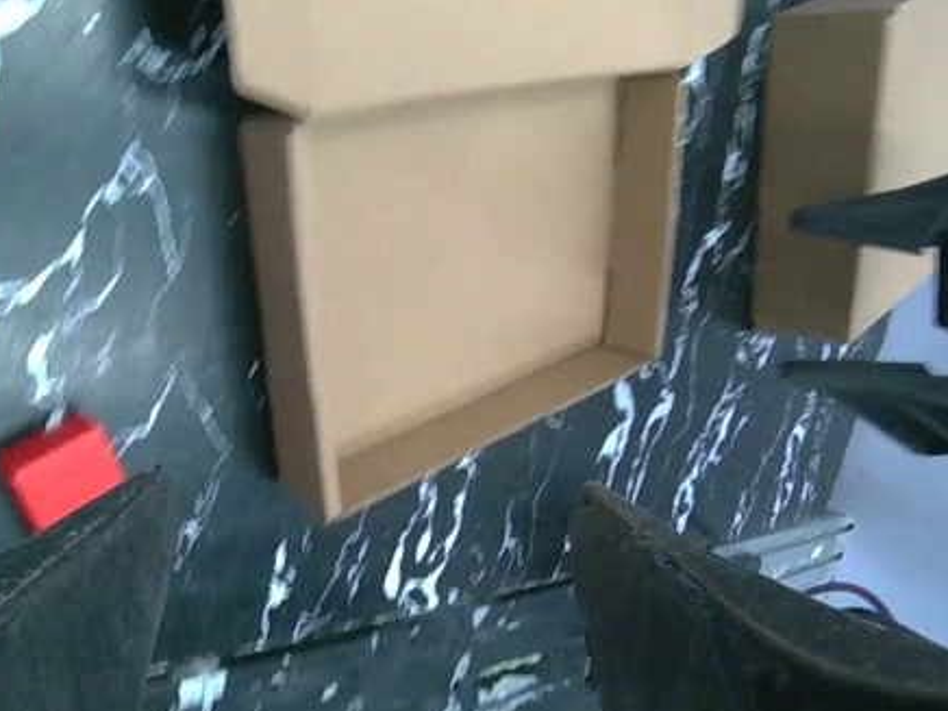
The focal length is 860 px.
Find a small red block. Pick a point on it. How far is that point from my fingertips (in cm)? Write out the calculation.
Where the fingertips would meet: pixel (367, 492), depth ≈ 14.9 cm
Small red block: pixel (61, 466), depth ≈ 24.4 cm
Forward = object depth - fingertip depth = 24.4 - 14.9 = 9.5 cm
Right of the fingertips ≈ -8.9 cm
Down from the fingertips ≈ 0.5 cm
Total distance = √(forward² + right² + down²) = √(9.5² + (-8.9)² + 0.5²) = 13.0 cm
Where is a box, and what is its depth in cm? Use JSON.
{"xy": [903, 79], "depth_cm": 42.7}
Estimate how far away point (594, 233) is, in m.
0.40
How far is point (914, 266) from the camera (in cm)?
52.0
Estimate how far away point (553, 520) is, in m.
0.45
